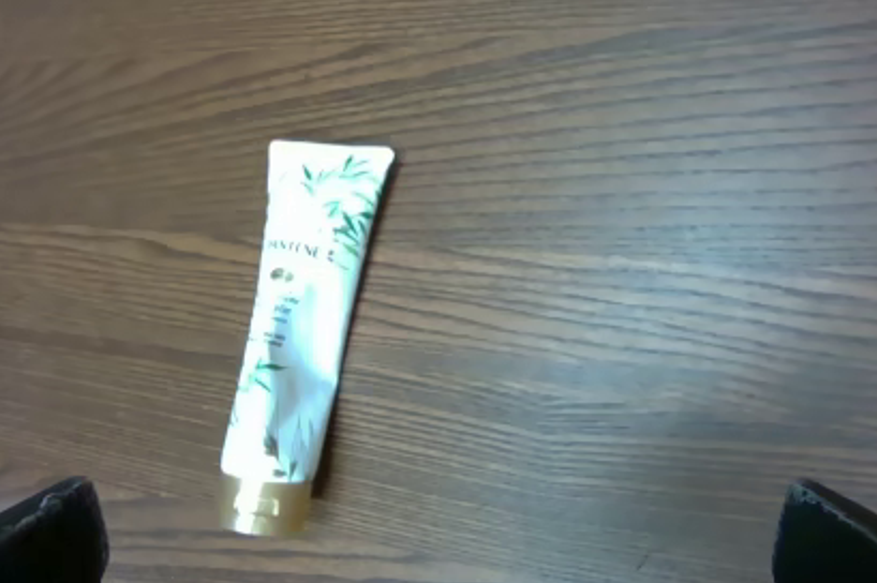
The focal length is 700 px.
To bring the tool in line with the white tube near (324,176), nudge it left.
Along where the gripper points, the separation between its tips and the white tube is 300 mm.
